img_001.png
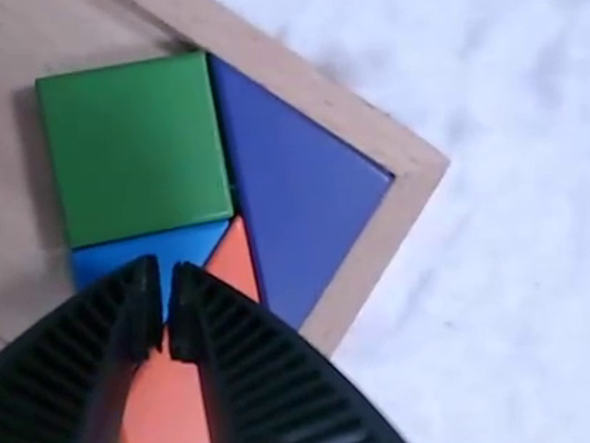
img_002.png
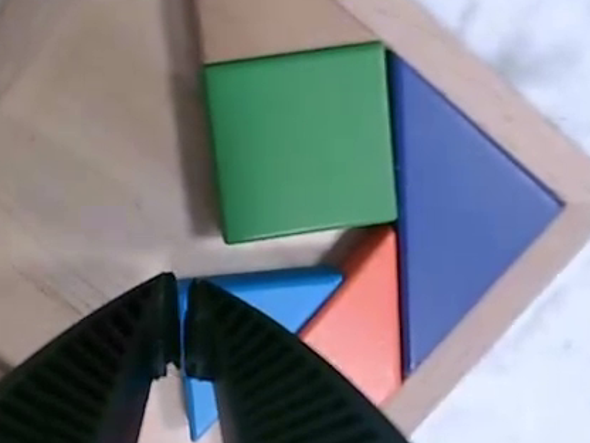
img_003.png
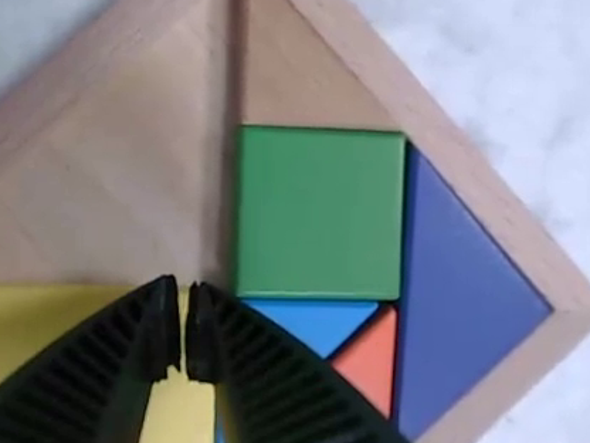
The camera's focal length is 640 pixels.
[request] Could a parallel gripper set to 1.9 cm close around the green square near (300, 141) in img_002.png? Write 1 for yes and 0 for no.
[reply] 0
